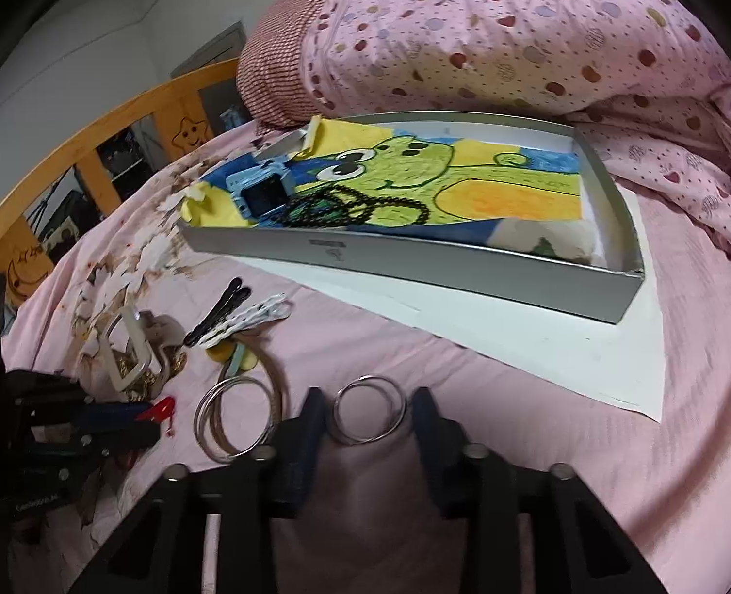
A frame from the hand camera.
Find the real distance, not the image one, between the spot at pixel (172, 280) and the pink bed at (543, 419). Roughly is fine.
276 mm
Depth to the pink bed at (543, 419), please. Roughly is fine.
95 mm
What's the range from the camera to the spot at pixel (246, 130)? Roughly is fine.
542 mm
